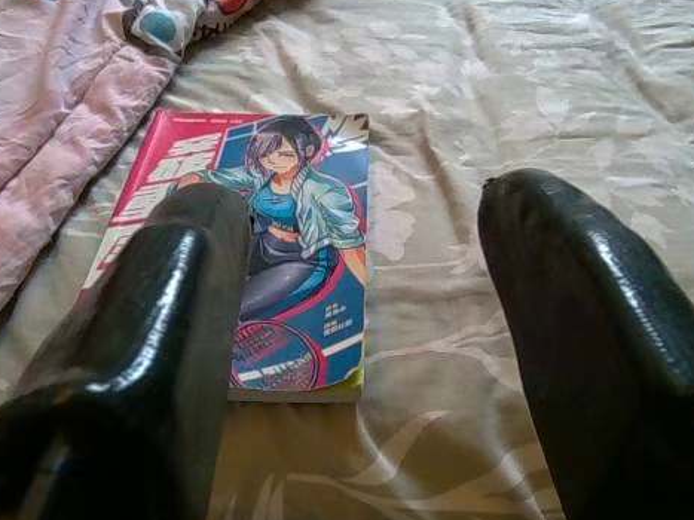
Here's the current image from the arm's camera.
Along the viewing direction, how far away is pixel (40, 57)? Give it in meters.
Looks like 0.419 meters.
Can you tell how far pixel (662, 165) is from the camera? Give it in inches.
Approximately 16.3 inches.
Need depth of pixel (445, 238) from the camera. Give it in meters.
Maybe 0.357 meters.
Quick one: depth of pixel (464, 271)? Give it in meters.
I'd say 0.340 meters.
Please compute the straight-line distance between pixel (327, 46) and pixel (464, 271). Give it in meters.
Close to 0.268 meters.
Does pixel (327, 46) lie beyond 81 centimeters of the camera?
No.
